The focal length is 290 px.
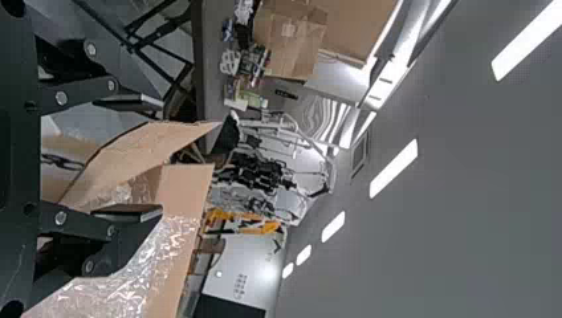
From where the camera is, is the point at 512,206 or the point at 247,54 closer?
the point at 247,54

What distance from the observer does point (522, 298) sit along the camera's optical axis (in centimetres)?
159.2

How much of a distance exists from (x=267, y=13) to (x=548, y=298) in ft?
6.565

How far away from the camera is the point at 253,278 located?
701.8 cm

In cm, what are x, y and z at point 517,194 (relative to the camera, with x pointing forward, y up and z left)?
(185.0, -23.8, -153.6)

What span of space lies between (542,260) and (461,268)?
1.894 feet

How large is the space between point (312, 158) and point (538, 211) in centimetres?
412.4

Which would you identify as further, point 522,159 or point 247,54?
point 522,159

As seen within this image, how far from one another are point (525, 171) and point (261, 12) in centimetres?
192.0

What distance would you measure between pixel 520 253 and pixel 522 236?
0.104 m

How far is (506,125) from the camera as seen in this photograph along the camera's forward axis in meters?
2.118

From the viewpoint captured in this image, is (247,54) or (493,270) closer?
(247,54)

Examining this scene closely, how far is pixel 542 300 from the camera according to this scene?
1.497 m

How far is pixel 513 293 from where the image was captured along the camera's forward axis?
1.652 meters

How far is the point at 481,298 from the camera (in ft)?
5.988

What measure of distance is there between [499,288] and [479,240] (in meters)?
0.349

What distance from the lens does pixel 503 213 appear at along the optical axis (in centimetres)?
189.9

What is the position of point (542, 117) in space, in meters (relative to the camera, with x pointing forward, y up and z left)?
(1.855, 0.264, -1.704)

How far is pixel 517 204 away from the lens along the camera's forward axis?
1822 mm

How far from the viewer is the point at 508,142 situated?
6.749 feet

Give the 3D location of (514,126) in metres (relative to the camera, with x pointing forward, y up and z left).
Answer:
(2.043, 0.224, -1.678)
